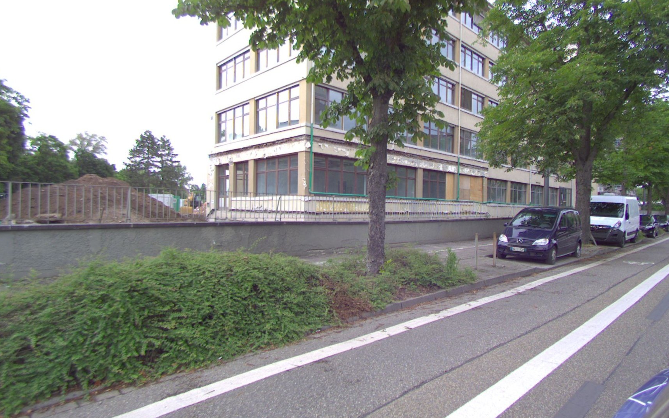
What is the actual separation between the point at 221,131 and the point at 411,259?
28.5m

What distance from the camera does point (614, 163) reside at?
2476 centimetres

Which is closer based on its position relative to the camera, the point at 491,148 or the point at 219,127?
the point at 491,148

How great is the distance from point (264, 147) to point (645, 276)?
21578mm

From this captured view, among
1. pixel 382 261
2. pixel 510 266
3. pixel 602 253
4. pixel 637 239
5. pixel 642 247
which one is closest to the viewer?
pixel 382 261

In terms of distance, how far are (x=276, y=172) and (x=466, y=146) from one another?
78.2 feet

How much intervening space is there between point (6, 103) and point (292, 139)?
20.5 meters

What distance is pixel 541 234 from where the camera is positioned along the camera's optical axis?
1203 centimetres

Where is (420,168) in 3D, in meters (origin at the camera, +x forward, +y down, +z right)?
(30.97, -3.18, 6.88)

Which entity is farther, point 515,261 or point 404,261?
point 515,261

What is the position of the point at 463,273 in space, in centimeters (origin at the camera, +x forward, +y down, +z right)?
(841, 135, 281)

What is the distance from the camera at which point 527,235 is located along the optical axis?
479 inches

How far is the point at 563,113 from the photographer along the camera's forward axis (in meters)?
13.3

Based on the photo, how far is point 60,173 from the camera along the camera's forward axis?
224 feet

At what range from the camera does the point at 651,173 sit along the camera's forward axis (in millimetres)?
28060

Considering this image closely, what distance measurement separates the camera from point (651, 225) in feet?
82.8

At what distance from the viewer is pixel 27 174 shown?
64112mm

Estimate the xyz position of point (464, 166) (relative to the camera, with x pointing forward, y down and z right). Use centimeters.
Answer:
(3599, -382, 1206)

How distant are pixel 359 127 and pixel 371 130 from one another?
1.87 ft

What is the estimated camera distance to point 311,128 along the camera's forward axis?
22.9 m

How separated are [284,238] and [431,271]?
446 cm

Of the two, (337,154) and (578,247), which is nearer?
(578,247)

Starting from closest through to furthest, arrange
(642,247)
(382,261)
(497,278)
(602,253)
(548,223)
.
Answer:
(382,261) < (497,278) < (548,223) < (602,253) < (642,247)
